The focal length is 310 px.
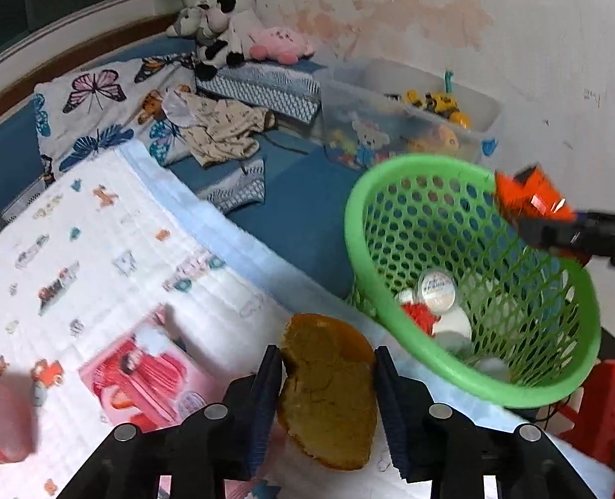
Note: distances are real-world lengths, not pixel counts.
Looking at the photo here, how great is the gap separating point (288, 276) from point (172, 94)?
0.939 meters

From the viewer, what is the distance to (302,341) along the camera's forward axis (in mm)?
112

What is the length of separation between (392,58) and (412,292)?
0.745 meters

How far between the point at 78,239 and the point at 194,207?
0.128 metres

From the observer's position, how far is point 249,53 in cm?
90.1

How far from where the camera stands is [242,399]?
80mm

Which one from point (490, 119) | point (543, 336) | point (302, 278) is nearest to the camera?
point (302, 278)

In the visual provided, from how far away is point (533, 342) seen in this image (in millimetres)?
263

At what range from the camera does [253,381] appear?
0.294ft

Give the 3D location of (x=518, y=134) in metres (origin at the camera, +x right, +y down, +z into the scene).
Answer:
(0.568, -0.331, 0.659)

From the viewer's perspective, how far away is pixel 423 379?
163 millimetres

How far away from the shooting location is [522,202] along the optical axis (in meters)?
0.154

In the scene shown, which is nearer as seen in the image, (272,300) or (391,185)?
(272,300)

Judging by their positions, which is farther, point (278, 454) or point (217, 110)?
point (217, 110)

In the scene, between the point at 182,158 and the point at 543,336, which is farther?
the point at 182,158

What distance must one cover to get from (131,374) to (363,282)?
0.150 metres

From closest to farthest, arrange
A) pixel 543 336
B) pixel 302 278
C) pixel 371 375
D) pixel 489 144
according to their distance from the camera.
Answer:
pixel 371 375
pixel 302 278
pixel 543 336
pixel 489 144

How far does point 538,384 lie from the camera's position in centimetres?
18.0

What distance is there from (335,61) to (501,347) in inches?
38.43

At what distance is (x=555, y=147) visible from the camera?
1.957 feet

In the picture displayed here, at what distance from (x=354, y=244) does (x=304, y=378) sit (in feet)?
0.384

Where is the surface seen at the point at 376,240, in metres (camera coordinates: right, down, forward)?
(0.076, -0.011, 0.338)

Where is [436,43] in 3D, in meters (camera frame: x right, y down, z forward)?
(0.341, -0.583, 0.663)
